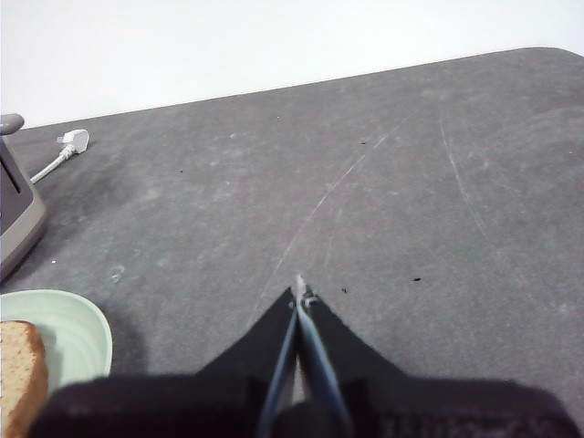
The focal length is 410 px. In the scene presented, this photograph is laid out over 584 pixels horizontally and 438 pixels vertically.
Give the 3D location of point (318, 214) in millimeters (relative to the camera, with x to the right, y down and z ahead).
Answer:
(18, -3, 383)

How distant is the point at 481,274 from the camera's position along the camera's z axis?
0.956ft

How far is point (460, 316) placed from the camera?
264mm

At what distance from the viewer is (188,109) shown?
0.719 meters

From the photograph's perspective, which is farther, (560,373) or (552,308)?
(552,308)

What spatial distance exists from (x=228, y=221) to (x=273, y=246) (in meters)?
0.067

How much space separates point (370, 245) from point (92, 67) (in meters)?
0.639

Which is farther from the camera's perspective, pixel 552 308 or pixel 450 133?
pixel 450 133

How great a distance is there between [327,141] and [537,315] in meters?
0.324

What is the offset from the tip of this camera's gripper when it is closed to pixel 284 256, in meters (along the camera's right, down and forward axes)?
(-0.012, 0.006, 0.207)

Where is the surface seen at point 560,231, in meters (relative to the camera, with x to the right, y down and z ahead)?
(0.199, 0.010, 0.315)

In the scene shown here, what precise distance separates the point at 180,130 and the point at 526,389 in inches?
24.84

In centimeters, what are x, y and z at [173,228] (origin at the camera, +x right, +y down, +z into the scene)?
(-12.2, 1.0, 40.0)

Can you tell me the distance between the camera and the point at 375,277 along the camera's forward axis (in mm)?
304

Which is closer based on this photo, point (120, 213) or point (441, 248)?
point (441, 248)

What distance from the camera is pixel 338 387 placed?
75 mm

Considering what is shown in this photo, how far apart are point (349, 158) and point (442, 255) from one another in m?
0.192

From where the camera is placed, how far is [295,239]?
0.357 m

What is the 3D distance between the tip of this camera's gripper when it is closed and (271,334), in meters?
0.039

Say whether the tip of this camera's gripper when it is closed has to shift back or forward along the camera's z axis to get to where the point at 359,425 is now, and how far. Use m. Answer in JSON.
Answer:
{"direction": "back", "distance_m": 0.072}

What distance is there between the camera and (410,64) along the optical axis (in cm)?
72.4

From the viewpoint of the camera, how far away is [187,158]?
541 millimetres

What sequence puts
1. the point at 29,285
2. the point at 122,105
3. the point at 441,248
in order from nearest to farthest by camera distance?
the point at 441,248 → the point at 29,285 → the point at 122,105

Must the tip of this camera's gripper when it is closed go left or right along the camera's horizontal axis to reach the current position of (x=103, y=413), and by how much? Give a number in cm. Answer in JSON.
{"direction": "left", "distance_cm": 2.4}

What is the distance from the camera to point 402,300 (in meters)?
0.282

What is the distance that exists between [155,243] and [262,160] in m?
0.174

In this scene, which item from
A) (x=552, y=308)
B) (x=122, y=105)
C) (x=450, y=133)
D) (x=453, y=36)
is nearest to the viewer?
(x=552, y=308)
